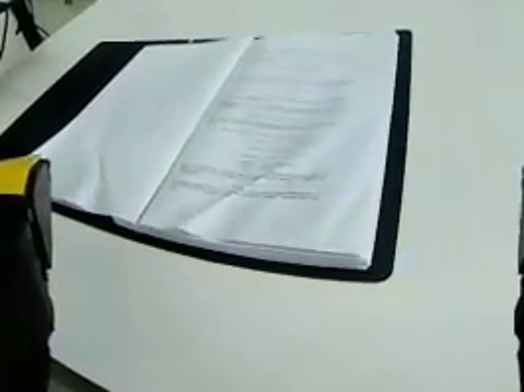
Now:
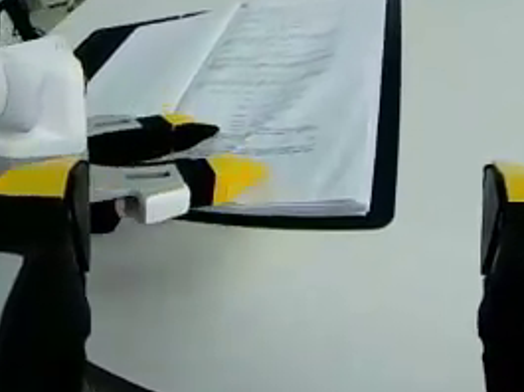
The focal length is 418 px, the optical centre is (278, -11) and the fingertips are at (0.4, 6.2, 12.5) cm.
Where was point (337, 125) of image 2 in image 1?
[344, 177]
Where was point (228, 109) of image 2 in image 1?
[238, 149]
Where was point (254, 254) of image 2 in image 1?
[259, 296]
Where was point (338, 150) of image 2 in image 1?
[345, 202]
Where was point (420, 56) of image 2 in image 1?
[426, 113]
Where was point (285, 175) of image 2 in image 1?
[292, 221]
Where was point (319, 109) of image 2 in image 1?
[328, 159]
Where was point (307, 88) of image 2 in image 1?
[318, 136]
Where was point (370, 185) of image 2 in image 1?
[373, 239]
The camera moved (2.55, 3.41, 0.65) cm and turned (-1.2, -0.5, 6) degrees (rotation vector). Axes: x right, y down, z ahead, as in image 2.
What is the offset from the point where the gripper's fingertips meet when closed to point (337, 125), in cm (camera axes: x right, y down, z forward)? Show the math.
Same point in image 1: (344, 177)
Lens distortion: too large to triangulate
Depth ~ 28.7 cm
Right of the camera ~ 4.2 cm
Down from the camera ~ 9.8 cm
From the fingertips = (right, down, depth) - fingertips = (4.2, 9.8, 28.7) - (0.4, 6.2, 12.5) = (3.8, 3.6, 16.2) cm
Would the fingertips close on that exact spot? no
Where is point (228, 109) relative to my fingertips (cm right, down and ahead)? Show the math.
Same point in image 1: (238, 149)
Lens distortion: too large to triangulate
Depth ~ 34.6 cm
Right of the camera ~ -4.3 cm
Down from the camera ~ 10.3 cm
From the fingertips = (right, down, depth) - fingertips = (-4.3, 10.3, 34.6) - (0.4, 6.2, 12.5) = (-4.7, 4.1, 22.1) cm
Would the fingertips close on that exact spot? no
